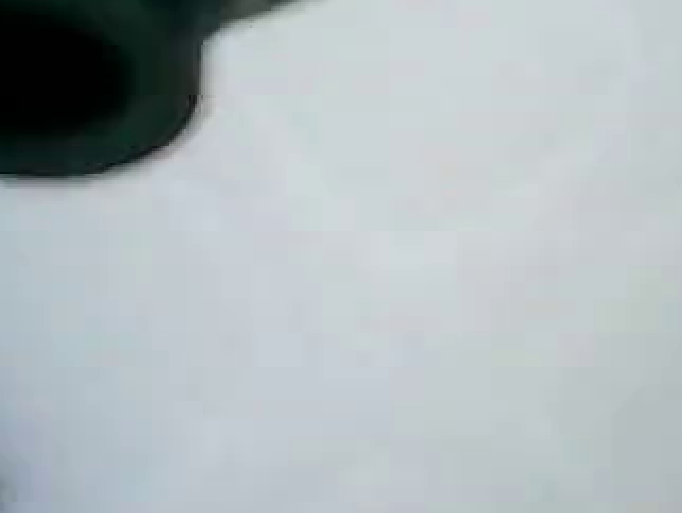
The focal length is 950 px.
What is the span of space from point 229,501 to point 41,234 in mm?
99

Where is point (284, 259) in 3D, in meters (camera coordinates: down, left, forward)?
(0.001, 0.018, 0.316)

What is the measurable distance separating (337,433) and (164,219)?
0.09 m

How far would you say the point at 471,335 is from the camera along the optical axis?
326 millimetres

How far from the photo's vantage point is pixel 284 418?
312 mm

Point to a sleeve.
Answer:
[3,64]

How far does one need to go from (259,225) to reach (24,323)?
75 millimetres

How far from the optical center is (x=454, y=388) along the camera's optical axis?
324 mm

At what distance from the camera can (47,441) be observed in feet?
0.98

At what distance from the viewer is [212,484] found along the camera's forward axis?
30.6 centimetres

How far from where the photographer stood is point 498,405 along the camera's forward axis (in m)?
0.33

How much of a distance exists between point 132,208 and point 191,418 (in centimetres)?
6.7

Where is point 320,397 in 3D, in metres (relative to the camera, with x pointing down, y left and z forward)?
(0.046, 0.007, 0.315)

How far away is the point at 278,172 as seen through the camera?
1.041ft

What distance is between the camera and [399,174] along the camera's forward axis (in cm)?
32.5
